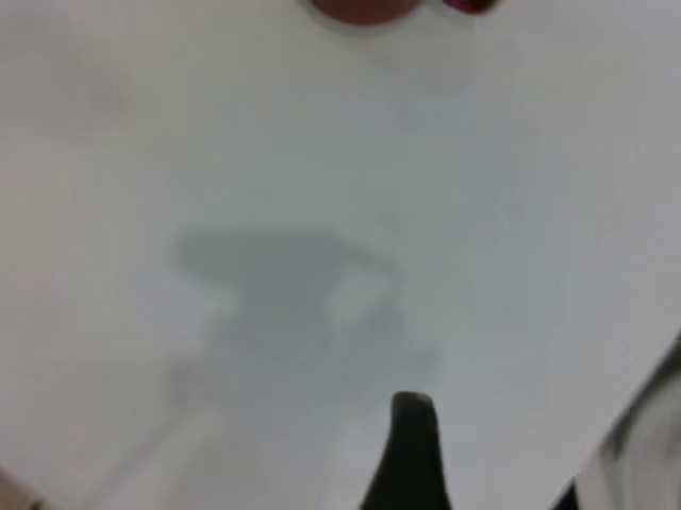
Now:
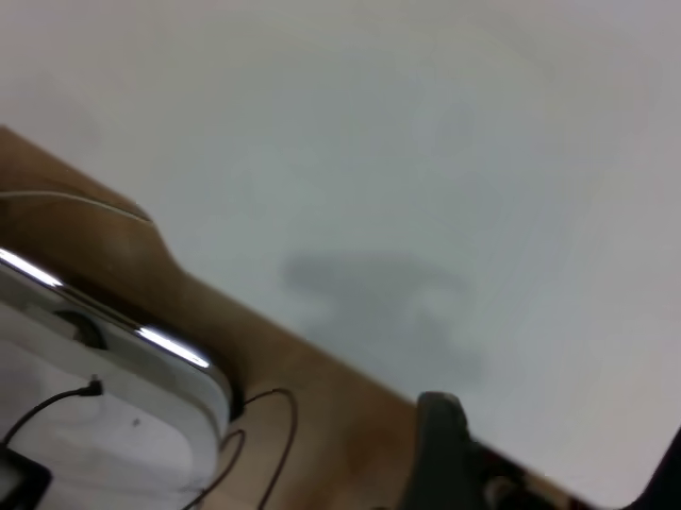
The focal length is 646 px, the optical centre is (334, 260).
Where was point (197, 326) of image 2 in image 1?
out of view
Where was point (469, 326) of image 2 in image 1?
[237, 442]
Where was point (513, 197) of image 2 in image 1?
[323, 284]
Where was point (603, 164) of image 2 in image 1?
[438, 264]
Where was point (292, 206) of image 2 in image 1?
[14, 244]
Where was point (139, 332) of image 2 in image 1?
out of view
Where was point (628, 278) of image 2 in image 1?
[442, 407]
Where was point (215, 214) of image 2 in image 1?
out of view
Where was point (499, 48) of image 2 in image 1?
[338, 95]
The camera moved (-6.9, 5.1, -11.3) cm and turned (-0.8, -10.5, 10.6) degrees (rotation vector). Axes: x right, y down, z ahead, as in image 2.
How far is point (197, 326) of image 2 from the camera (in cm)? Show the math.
Same point in image 1: out of view, so can't triangulate
Depth ≈ 46.9 cm
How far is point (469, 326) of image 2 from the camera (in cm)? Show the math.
Same point in image 1: (237, 442)
Lens distortion: small
Corrected for the turn = (237, 442) rotated by (0.8, 10.5, -10.6) degrees = (389, 435)
Shift in y = 435 - 326 = 109 px
Pixels from centre = 435 - 260 = 175 px
Depth = (focal length · move down - pixels from centre · move ahead) / shift = (646 · 5.1 - 175 · (-11.3)) / 109 = (3294.6 - (-1977.5)) / 109 = 5272.1 / 109 = 48.4 cm
